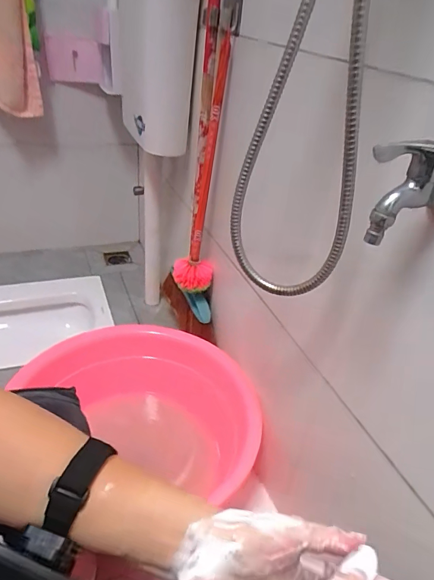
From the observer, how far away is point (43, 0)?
1244 mm

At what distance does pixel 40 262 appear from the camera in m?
1.531

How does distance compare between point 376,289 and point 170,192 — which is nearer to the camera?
point 376,289

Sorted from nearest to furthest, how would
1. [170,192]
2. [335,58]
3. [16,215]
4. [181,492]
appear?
[181,492] < [335,58] < [170,192] < [16,215]

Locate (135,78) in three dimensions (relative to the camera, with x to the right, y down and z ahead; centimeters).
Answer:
(-22.1, -57.2, 113.8)

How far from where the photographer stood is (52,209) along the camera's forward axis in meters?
1.706

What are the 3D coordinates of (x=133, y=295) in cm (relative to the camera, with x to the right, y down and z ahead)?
(-29.3, 1.9, 143.9)

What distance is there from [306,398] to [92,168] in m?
1.319

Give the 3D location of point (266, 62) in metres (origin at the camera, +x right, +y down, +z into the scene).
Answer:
(0.088, -0.400, 0.741)

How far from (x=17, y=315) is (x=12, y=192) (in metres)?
0.411

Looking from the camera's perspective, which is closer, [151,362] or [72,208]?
[151,362]

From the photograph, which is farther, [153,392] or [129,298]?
[129,298]

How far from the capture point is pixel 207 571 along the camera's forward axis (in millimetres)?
285

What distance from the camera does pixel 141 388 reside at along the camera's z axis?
38.48 inches

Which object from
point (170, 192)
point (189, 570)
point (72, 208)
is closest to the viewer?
point (189, 570)

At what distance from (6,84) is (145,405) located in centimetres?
94.9

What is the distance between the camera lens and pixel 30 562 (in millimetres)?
274

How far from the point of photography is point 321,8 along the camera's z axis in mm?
429

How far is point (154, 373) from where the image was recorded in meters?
0.978

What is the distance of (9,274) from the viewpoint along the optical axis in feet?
4.804

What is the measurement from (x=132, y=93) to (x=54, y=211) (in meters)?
0.729

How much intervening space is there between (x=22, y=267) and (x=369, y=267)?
1352mm

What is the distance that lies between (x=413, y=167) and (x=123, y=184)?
55.40 inches
